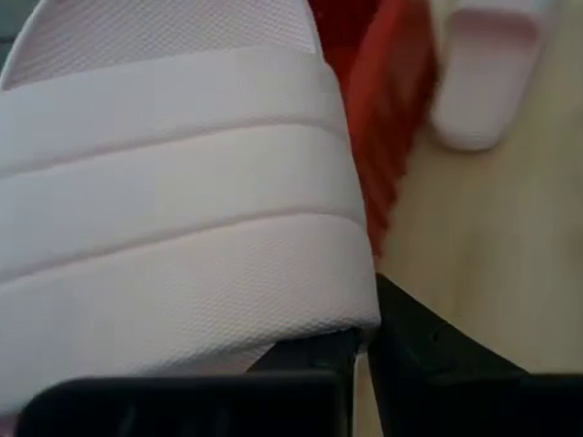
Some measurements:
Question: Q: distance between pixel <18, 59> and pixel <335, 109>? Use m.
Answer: 0.077 m or so.

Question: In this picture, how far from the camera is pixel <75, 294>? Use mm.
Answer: Approximately 82 mm.

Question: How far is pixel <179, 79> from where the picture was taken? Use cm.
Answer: Around 9.4 cm.

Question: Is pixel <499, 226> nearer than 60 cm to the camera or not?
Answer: yes

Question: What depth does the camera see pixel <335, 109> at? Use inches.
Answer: Somewhere near 4.0 in.

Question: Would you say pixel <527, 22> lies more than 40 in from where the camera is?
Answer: no

